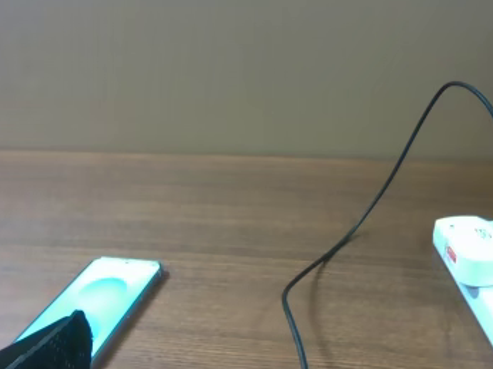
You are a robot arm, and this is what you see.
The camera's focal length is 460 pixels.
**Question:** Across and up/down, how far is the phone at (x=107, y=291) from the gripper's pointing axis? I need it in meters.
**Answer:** Left 0.172 m, then down 0.177 m.

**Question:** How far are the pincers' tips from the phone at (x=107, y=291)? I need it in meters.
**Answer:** Around 0.339 m.

